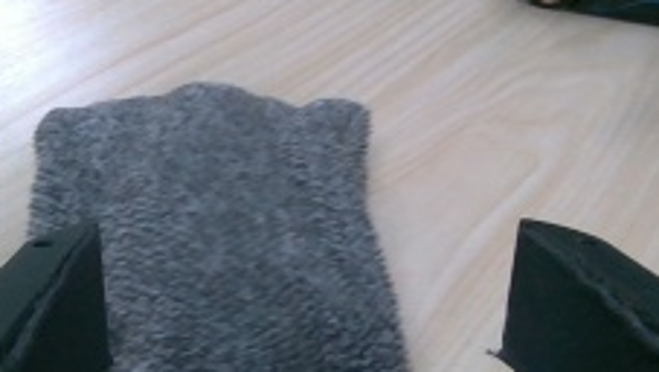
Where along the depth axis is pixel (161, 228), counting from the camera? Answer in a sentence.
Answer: From the lens, pixel (161, 228) is about 17.0 centimeters away.
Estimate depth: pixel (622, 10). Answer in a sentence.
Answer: The image puts pixel (622, 10) at a depth of 28.6 centimeters.
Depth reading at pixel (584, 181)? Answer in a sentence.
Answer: Pixel (584, 181) appears at a camera distance of 22.7 centimeters.
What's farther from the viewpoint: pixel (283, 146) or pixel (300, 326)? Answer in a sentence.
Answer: Out of pixel (283, 146) and pixel (300, 326), the one further from the camera is pixel (283, 146).
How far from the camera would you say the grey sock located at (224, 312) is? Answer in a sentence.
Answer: Measured from the camera, the grey sock located at (224, 312) is 15.5 centimeters away.
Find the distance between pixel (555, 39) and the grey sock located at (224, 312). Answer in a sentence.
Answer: The segment joining pixel (555, 39) and the grey sock located at (224, 312) has a length of 19.3 centimeters.
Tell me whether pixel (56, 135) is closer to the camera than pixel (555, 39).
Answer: Yep.
